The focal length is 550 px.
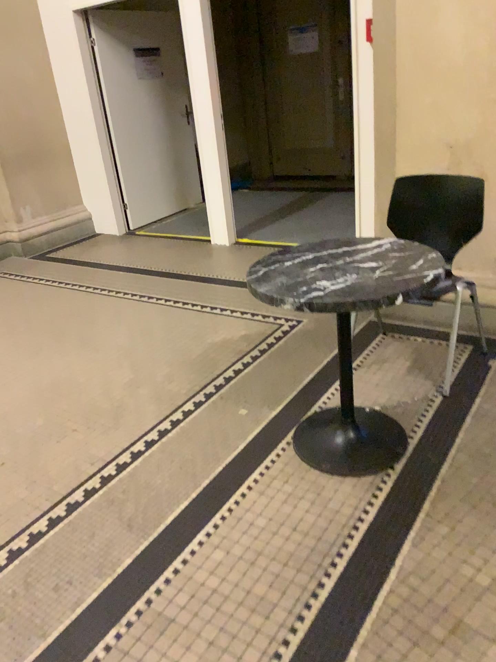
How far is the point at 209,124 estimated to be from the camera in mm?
4516

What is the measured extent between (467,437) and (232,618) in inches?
43.2

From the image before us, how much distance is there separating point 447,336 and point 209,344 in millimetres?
1248

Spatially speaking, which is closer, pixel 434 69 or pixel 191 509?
pixel 191 509

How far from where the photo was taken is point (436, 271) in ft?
5.45

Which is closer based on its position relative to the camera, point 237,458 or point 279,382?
point 237,458

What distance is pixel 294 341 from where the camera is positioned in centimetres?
289

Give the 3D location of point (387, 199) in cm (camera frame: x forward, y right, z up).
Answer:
(306, 79, 70)

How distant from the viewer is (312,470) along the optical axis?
1.96m

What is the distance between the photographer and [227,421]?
231cm

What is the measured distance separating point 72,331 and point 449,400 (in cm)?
223

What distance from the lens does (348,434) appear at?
2.11 m

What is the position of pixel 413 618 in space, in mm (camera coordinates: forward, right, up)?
(1402, 427, -753)

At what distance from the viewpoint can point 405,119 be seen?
8.82ft

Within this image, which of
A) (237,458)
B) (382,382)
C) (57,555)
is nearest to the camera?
(57,555)

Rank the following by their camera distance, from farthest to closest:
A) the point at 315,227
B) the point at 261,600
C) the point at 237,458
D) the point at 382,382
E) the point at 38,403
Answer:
the point at 315,227, the point at 38,403, the point at 382,382, the point at 237,458, the point at 261,600

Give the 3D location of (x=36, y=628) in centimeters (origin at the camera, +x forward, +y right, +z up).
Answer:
(149, -57, -83)

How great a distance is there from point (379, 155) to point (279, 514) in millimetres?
2064

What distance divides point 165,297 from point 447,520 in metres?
2.46

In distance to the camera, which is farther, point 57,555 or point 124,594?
point 57,555

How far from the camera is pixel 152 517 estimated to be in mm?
1839

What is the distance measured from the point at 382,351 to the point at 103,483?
1.46 m

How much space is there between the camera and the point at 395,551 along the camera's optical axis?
161cm
